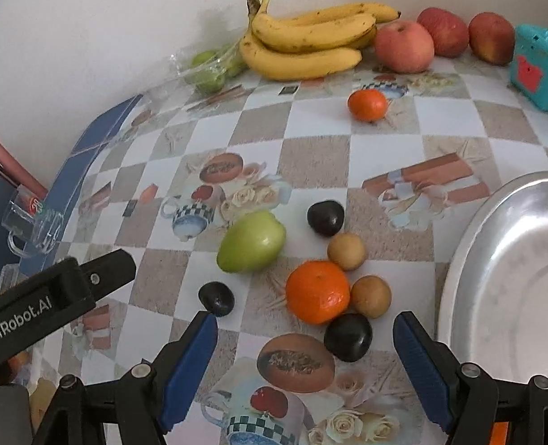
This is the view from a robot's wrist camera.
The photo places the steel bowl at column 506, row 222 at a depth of 13.9 cm.
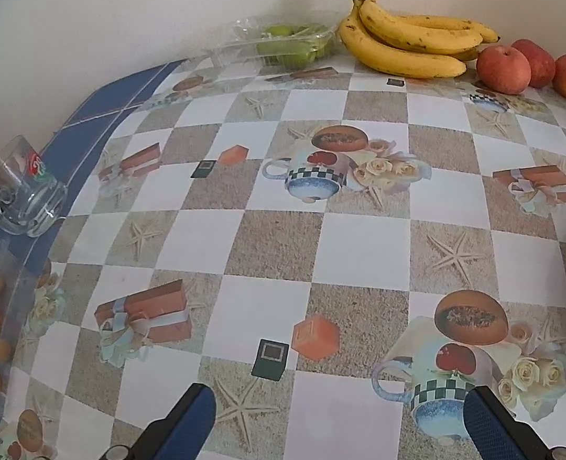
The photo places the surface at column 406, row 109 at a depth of 31.5 cm.
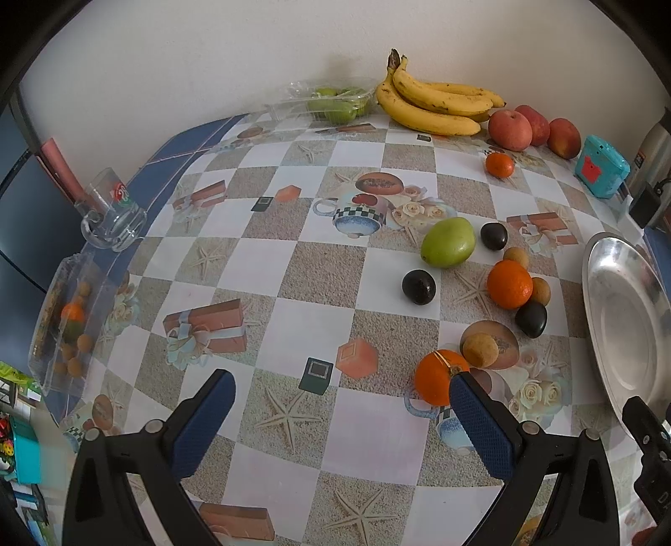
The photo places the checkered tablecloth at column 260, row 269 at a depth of 23.3 cm.
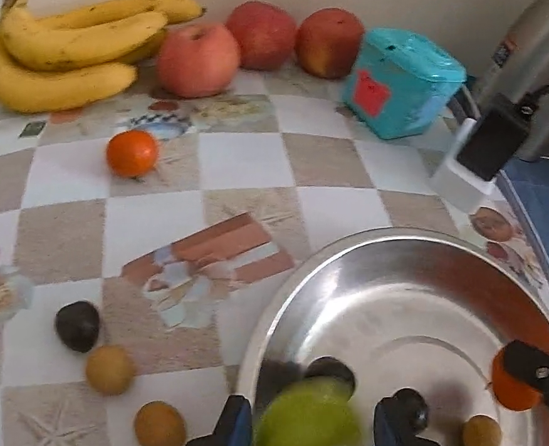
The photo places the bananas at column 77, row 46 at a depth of 27.3 cm.
